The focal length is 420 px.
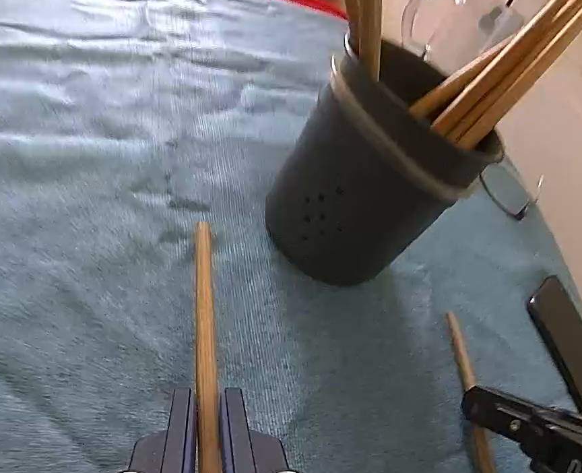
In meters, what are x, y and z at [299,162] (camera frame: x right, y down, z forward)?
(0.004, -0.033, 0.187)

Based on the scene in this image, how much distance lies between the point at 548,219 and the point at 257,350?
0.54 metres

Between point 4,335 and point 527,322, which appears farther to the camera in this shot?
point 527,322

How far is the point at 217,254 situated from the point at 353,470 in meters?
0.12

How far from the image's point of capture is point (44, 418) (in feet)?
0.38

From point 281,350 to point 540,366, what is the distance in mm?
213

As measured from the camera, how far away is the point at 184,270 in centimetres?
17.7

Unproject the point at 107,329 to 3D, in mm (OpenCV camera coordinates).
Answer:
(-70, 35, 145)

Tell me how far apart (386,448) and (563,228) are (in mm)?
501

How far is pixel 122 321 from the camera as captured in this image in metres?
0.15

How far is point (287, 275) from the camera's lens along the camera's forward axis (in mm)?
200

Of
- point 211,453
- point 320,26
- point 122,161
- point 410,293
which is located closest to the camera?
point 211,453

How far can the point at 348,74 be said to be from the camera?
0.15 meters

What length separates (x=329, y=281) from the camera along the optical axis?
8.17 inches

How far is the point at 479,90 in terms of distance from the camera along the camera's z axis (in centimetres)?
17.2

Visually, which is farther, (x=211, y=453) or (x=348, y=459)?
(x=348, y=459)

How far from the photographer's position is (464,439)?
0.620 feet

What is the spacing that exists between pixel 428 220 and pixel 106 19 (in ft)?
0.95

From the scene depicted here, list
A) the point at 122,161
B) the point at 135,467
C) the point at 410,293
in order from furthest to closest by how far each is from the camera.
the point at 410,293, the point at 122,161, the point at 135,467

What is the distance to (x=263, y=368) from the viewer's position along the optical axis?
0.17 m

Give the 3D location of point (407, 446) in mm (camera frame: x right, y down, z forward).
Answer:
(59, 95, 172)

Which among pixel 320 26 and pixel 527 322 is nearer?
pixel 527 322

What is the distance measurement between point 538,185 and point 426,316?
1.497ft
